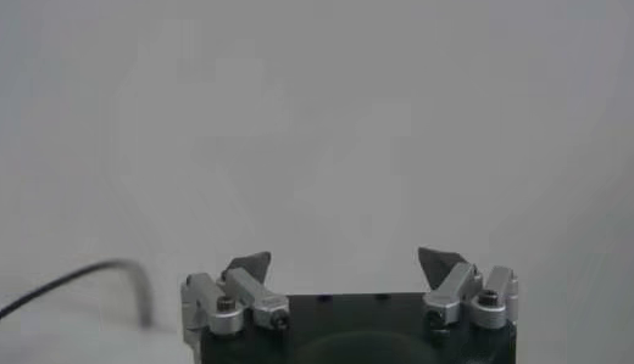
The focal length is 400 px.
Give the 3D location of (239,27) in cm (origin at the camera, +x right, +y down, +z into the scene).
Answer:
(-7.2, -14.6, 37.8)

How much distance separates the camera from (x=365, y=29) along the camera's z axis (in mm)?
359

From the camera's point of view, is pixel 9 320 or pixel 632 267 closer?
pixel 632 267

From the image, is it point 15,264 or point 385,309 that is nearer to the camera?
point 385,309

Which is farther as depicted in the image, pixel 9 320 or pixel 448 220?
pixel 9 320

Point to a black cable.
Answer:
[31, 297]

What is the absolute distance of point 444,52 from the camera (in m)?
0.352

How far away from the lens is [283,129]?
39.5cm

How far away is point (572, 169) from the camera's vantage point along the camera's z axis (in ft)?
1.176

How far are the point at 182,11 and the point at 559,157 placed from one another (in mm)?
379

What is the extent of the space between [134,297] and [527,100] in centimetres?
46.7

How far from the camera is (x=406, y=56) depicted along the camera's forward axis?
358mm

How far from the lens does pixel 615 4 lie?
321mm

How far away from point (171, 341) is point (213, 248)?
130 millimetres

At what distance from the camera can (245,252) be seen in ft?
1.430

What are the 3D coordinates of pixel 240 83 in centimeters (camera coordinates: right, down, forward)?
(-7.3, -9.6, 39.1)

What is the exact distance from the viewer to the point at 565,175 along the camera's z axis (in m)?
0.361

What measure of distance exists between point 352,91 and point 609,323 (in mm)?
343
